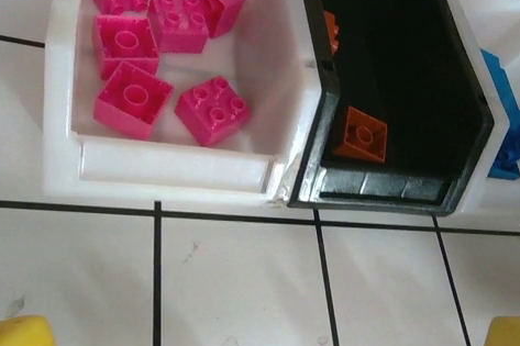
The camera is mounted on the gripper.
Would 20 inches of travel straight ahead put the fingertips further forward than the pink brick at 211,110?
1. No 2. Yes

2

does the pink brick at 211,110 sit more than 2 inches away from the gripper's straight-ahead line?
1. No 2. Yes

1

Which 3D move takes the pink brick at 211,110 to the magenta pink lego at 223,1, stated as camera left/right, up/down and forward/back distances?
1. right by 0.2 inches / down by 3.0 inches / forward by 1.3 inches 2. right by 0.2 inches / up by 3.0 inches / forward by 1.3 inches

2

